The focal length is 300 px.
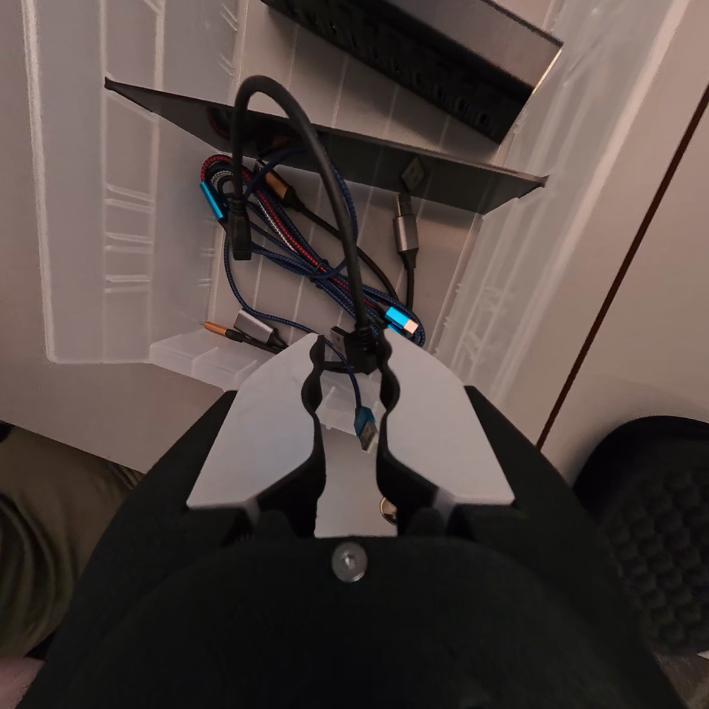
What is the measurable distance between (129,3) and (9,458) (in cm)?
53.0

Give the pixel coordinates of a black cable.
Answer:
(307,130)

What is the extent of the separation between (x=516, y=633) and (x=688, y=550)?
0.931 ft

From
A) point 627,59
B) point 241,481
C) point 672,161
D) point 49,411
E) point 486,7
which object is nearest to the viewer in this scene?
point 241,481

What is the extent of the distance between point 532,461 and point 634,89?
104 mm

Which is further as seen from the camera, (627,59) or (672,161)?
(672,161)

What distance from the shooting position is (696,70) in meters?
0.151

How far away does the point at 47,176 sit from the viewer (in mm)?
128

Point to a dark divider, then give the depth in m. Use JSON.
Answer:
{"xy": [383, 153], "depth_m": 0.129}

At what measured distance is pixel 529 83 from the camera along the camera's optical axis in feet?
0.404

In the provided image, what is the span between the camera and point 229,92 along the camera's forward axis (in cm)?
19.6

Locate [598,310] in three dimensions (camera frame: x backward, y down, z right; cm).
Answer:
(-18.8, -2.8, 15.4)

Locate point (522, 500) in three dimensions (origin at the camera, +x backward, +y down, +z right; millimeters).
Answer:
(-63, 31, 36)

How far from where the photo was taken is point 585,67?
111 millimetres

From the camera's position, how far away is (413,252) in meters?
0.187

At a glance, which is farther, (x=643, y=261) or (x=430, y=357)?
(x=643, y=261)

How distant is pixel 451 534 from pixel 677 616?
308mm

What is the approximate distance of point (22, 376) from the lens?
1.013 ft

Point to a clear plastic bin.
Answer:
(126, 230)

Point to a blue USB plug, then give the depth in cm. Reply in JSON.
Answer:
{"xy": [367, 425], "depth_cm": 15.9}

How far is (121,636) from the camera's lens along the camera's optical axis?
4.2cm
